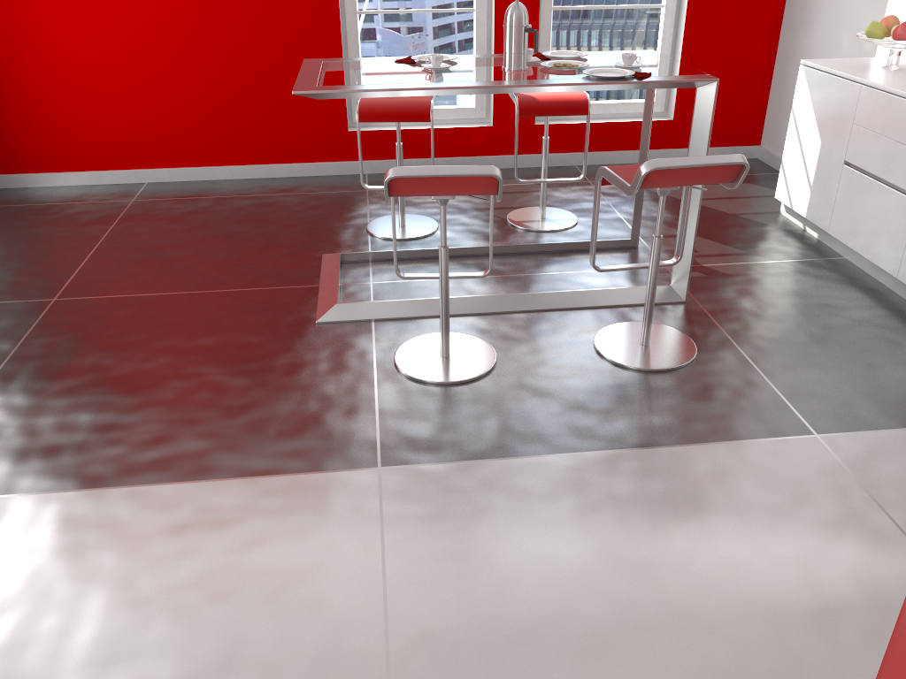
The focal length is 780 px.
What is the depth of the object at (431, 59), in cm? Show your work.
Endpoints: (415, 60), (455, 60)
Real span ≈ 18.8 cm
Apparent span = 455 - 415 = 40 px
Distance = focal length × real span / apparent span = 780 × 18.8 / 40 = 366.6 cm
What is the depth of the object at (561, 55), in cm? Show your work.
Endpoints: (542, 54), (586, 55)
Real span ≈ 21.1 cm
Apparent span = √((586 - 542)² + (55 - 54)²) = 44 px
Distance = focal length × real span / apparent span = 780 × 21.1 / 44 = 374.0 cm
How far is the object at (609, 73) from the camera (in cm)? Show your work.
Endpoints: (583, 73), (634, 73)
Real span ≈ 20.9 cm
Apparent span = 634 - 583 = 51 px
Distance = focal length × real span / apparent span = 780 × 20.9 / 51 = 319.6 cm
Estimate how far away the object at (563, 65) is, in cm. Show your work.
Endpoints: (541, 65), (585, 65)
Real span ≈ 19.3 cm
Apparent span = 585 - 541 = 44 px
Distance = focal length × real span / apparent span = 780 × 19.3 / 44 = 342.1 cm
